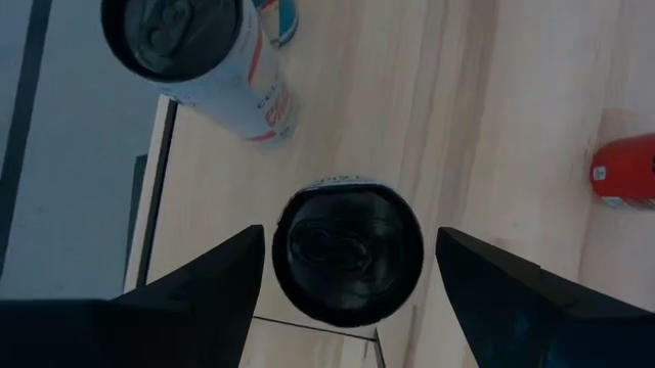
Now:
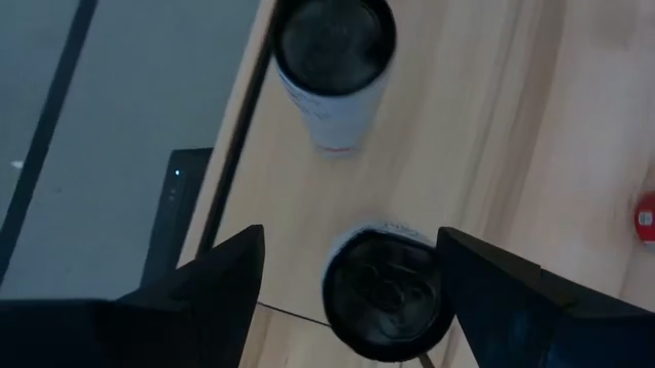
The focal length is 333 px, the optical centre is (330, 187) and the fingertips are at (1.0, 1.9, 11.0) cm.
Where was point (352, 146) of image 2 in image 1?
[277, 131]
